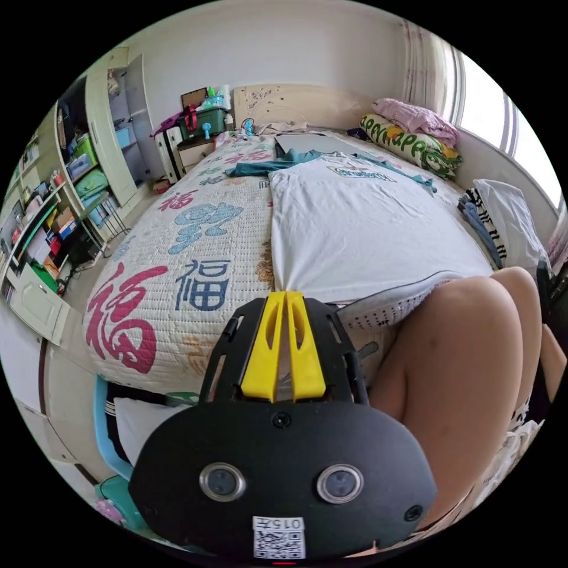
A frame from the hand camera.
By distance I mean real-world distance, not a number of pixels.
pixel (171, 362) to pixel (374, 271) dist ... 40 centimetres
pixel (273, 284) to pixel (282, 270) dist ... 3 centimetres
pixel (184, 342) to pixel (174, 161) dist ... 284 centimetres
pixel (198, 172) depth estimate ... 71 centimetres
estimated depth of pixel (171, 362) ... 23 centimetres
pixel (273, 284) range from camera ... 29 centimetres
